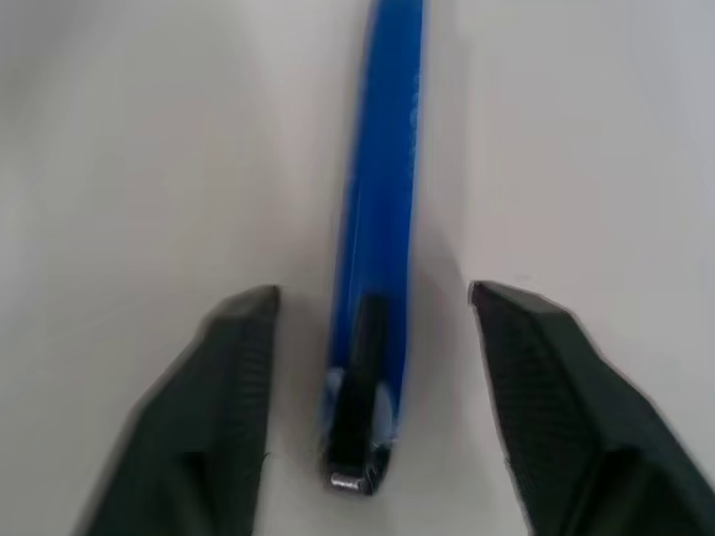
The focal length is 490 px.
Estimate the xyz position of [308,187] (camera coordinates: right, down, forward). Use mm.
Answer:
(-11, -18, 108)

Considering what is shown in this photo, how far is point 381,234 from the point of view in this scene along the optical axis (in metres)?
0.10

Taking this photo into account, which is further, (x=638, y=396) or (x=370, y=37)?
(x=370, y=37)

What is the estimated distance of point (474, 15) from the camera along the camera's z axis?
0.407 ft

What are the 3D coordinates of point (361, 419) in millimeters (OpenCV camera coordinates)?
(1, 25, 82)

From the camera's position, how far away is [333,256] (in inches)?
4.12

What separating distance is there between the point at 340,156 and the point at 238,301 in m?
0.04

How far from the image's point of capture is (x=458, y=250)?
10.9cm

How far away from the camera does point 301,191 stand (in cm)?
10.8

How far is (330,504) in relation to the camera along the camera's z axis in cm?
8.8

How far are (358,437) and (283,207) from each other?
2.01 inches

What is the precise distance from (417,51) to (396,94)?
0.041 ft

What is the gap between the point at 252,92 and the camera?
112mm

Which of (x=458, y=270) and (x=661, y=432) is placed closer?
(x=661, y=432)

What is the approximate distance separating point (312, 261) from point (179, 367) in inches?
1.64

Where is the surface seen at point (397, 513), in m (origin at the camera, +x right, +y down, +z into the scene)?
(0.007, 0.044, 0.087)

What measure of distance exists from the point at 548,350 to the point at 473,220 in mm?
47

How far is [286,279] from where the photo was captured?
102 millimetres

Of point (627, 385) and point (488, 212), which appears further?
point (488, 212)

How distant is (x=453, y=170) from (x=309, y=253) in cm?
3.9

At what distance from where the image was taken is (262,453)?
80 mm
